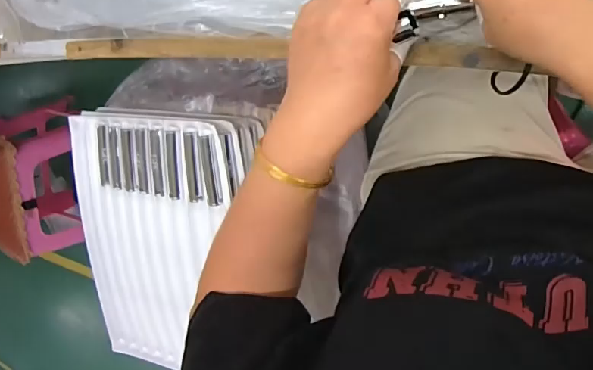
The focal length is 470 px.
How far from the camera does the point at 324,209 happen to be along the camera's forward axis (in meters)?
0.775

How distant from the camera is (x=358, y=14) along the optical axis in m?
0.274

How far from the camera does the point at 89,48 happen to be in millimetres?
479

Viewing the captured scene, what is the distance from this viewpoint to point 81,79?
5.132ft

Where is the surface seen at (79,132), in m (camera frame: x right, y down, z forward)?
(-0.364, -0.071, 0.709)

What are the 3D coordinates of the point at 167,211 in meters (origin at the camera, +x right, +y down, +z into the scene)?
(-0.188, 0.040, 0.658)

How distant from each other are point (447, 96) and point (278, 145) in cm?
24.4

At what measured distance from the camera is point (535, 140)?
43.1 centimetres

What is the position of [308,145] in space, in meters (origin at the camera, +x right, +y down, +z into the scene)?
(0.008, -0.025, 0.305)

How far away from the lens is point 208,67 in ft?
2.412

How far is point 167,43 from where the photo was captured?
1.419ft

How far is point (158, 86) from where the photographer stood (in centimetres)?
74.2

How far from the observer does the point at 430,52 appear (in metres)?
0.342
